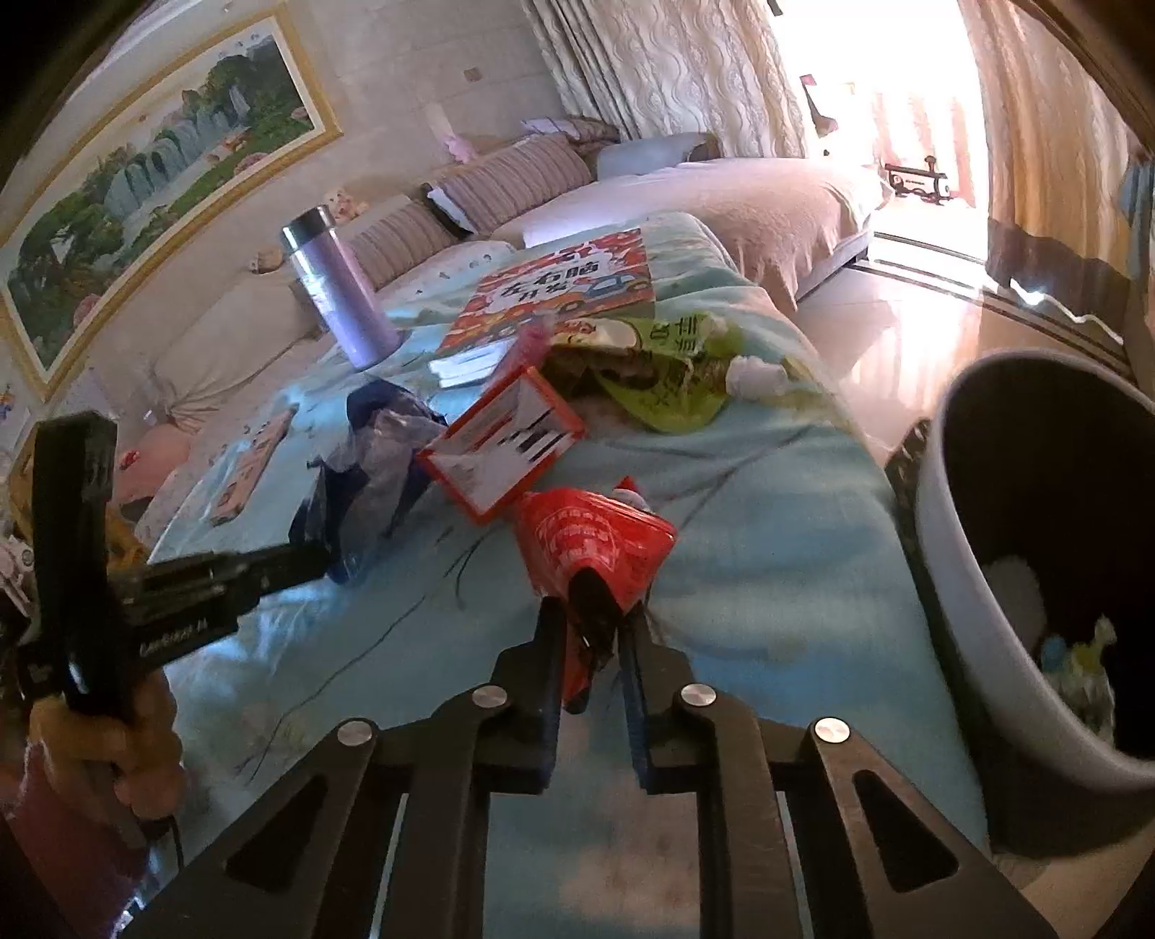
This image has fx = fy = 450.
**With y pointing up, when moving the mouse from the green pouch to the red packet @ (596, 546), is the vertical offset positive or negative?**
Negative

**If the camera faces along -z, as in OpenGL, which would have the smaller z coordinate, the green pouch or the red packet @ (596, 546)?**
The green pouch

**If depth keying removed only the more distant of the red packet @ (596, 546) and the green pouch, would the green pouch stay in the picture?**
No

